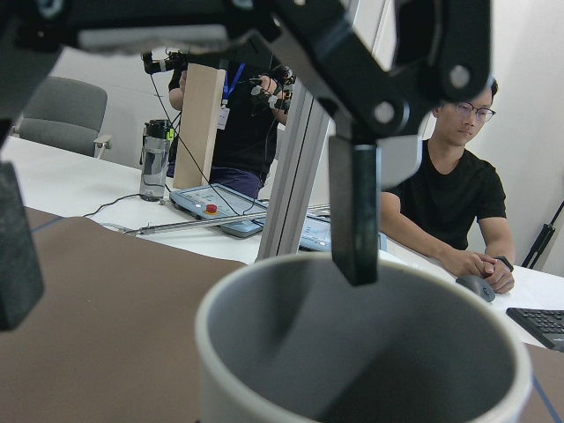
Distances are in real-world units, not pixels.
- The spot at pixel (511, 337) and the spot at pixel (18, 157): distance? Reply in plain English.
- Measured in 3D, the distance from the spot at pixel (511, 337) to the spot at pixel (18, 157) is 149.5 centimetres.
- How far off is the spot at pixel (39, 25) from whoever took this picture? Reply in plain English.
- The spot at pixel (39, 25) appears at a camera distance of 8.4 centimetres.
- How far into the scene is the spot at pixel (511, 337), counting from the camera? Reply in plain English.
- Measured from the camera, the spot at pixel (511, 337) is 11.5 centimetres away.
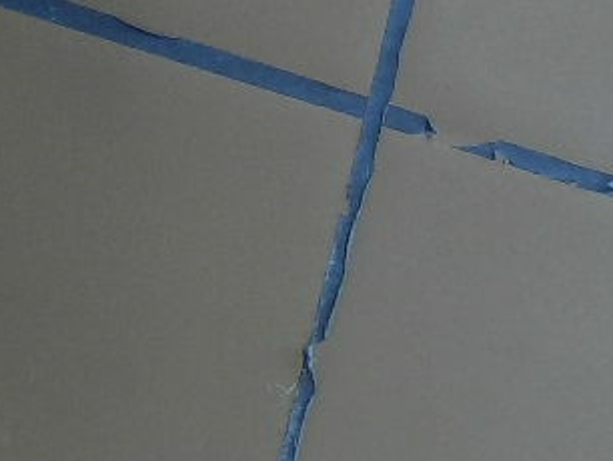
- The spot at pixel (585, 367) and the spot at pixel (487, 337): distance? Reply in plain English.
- Measured in 3D, the distance from the spot at pixel (585, 367) to the spot at pixel (487, 337) is 5.3 centimetres.
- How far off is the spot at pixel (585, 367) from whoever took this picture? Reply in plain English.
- The spot at pixel (585, 367) appears at a camera distance of 42.9 centimetres.
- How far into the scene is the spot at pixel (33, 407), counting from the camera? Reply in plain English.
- Measured from the camera, the spot at pixel (33, 407) is 38.3 centimetres away.
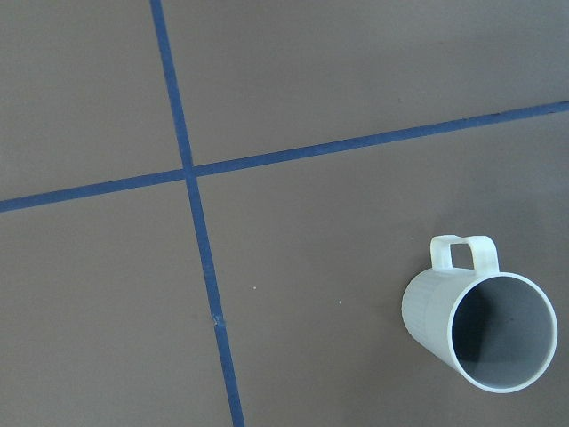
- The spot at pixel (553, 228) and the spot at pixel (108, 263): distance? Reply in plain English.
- Measured in 3D, the distance from the spot at pixel (553, 228) to the spot at pixel (108, 263) is 41.4 centimetres.
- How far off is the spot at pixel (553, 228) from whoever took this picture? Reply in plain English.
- The spot at pixel (553, 228) appears at a camera distance of 39.5 centimetres.
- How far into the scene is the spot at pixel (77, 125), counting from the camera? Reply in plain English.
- Measured from the camera, the spot at pixel (77, 125) is 36.4 centimetres away.
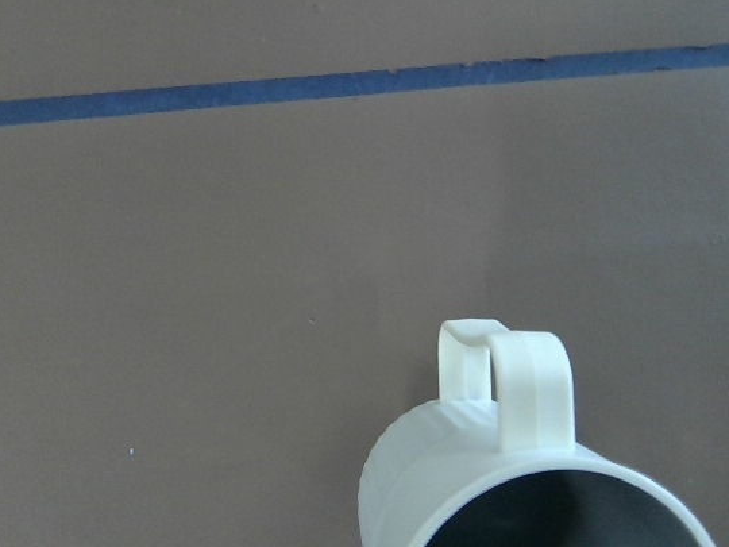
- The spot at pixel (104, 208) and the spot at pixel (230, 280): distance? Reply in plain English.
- Measured in 3D, the distance from the spot at pixel (104, 208) to the spot at pixel (230, 280) is 5.7 centimetres.
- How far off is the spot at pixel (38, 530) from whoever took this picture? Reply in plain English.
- The spot at pixel (38, 530) appears at a camera distance of 24.3 centimetres.
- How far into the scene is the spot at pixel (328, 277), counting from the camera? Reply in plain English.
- Measured from the camera, the spot at pixel (328, 277) is 25.7 centimetres away.
